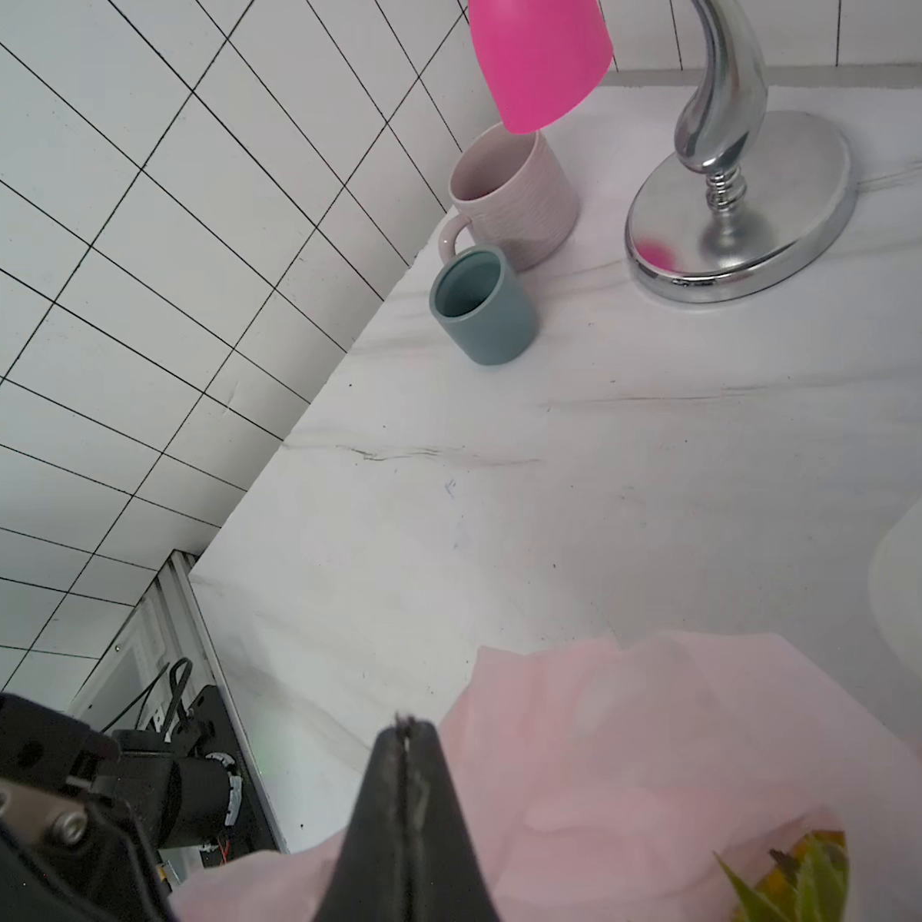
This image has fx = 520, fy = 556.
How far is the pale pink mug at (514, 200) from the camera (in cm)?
48.0
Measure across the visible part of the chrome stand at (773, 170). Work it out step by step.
True size: about 12.2 cm
Edges: (674, 141), (854, 195)
Apparent size = sqrt((854 - 674)^2 + (195 - 141)^2) = 188 px
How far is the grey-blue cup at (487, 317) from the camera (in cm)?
44.3
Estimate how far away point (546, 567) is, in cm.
37.7
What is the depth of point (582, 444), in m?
0.399
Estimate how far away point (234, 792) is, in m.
0.440
